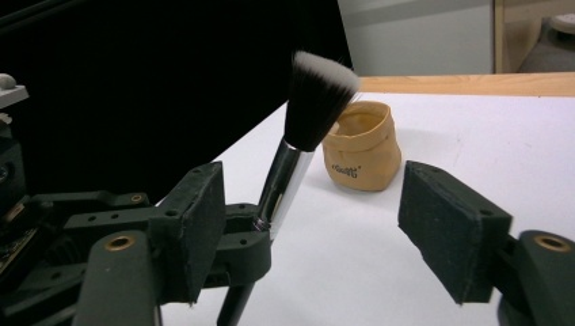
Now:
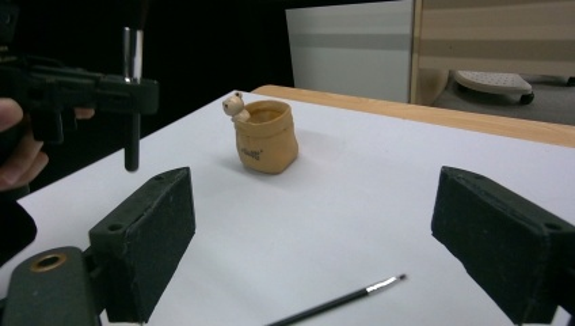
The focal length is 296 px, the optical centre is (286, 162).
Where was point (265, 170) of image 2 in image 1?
[363, 188]
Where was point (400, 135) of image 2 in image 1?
[541, 120]
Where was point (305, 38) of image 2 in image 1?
[360, 17]
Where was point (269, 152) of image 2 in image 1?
[369, 168]
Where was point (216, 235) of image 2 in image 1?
[323, 281]
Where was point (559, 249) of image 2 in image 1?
on the gripper
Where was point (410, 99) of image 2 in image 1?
[495, 64]
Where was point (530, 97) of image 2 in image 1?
out of view
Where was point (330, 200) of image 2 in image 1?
hidden
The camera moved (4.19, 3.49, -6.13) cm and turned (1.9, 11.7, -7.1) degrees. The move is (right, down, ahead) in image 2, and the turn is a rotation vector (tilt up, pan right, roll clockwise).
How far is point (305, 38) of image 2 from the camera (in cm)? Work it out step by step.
Same point in image 1: (360, 17)
Lens distortion: small
Without the rotation = (360, 17) rotated by (-1.9, -11.7, 7.1) degrees = (313, 40)
Shift in x = 313 − 305 = 8 px, too small to triangulate
Depth by eye ≈ 162.3 cm
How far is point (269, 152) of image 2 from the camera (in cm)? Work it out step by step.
Same point in image 1: (369, 168)
Lens distortion: small
Without the rotation = (369, 168) rotated by (-1.9, -11.7, 7.1) degrees = (305, 184)
Shift in x = 305 − 269 = 36 px
Pixels from centre = 305 − 286 = 19 px
Depth = (focal length × move right − pixels from centre × move ahead) ÷ shift = (296 × 4.19 − 19 × (-6.13)) ÷ 36 = (1240.24 − (-116.47)) ÷ 36 = 1356.71 ÷ 36 = 37.7 cm
